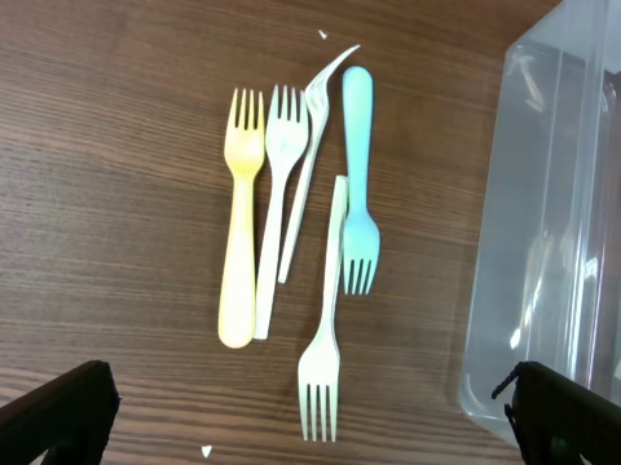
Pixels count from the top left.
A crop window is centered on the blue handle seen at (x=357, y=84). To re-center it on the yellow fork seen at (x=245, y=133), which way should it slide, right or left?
left
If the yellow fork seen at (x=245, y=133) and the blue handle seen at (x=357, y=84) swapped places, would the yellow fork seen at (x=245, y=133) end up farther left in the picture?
no
